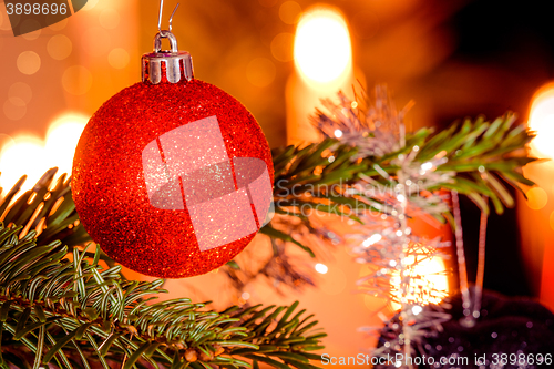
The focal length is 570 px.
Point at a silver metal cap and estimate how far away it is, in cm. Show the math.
Pixel: (166, 62)
Edge pixels: (142, 55), (192, 70)
Apparent size = √((192 − 142)² + (70 − 55)²) = 52 px
Actual size ≈ 1.6 cm
Depth = focal length × actual size ÷ apparent size = 570 × 1.6 ÷ 52 = 17.5 cm
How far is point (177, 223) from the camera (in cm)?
16.8
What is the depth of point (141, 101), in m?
0.170
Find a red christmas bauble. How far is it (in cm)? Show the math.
Pixel: (173, 178)
Edge pixels: (71, 185), (273, 170)
Apparent size = √((273 − 71)² + (185 − 170)²) = 203 px
Actual size ≈ 6.0 cm
Depth = focal length × actual size ÷ apparent size = 570 × 6.0 ÷ 203 = 16.8 cm
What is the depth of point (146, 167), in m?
0.165
